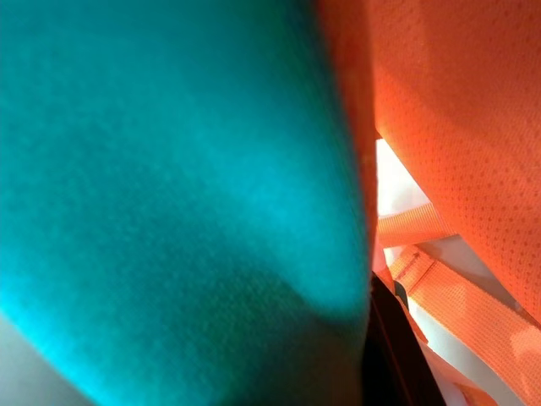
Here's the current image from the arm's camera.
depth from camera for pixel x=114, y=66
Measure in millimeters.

49 mm

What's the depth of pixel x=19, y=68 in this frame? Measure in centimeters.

4.5 cm

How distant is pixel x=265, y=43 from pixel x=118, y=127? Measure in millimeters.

27 mm

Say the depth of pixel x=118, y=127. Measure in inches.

2.0 in

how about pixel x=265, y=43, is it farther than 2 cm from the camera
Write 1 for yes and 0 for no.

1

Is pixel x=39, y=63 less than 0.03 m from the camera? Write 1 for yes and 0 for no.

0

